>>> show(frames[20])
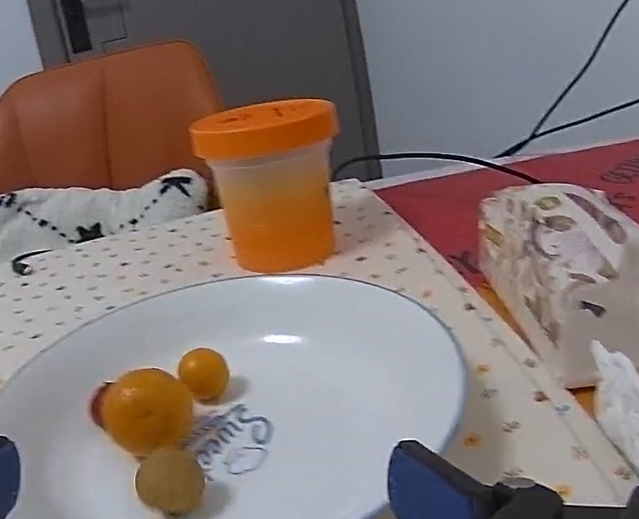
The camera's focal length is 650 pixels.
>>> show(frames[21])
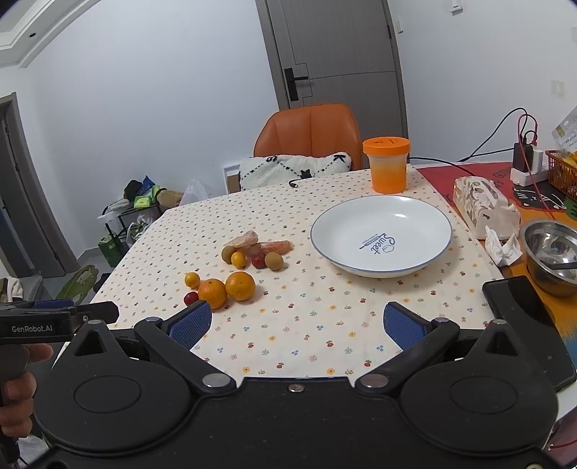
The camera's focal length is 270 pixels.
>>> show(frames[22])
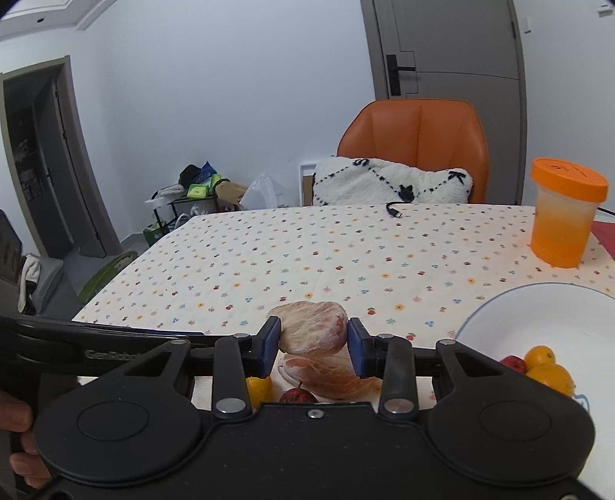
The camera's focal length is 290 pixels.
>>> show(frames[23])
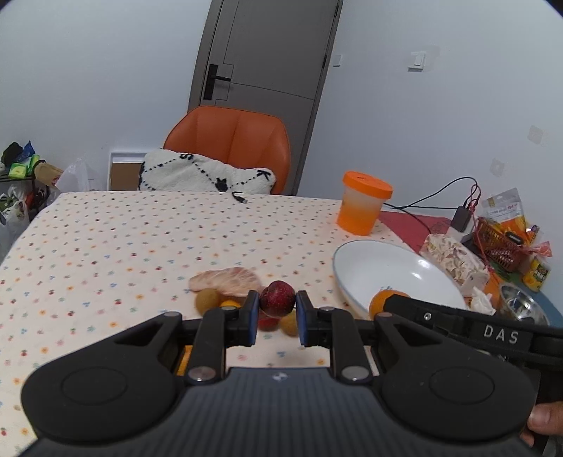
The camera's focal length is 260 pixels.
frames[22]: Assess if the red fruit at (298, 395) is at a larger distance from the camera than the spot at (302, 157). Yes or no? no
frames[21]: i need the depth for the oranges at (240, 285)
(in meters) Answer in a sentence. That's 0.34 m.
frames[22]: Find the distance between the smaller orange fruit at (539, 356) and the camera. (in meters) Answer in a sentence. It's 0.14 m away.
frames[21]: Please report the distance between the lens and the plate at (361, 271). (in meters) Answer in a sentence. I'd estimate 0.31 m.
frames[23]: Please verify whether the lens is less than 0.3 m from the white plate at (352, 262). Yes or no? no
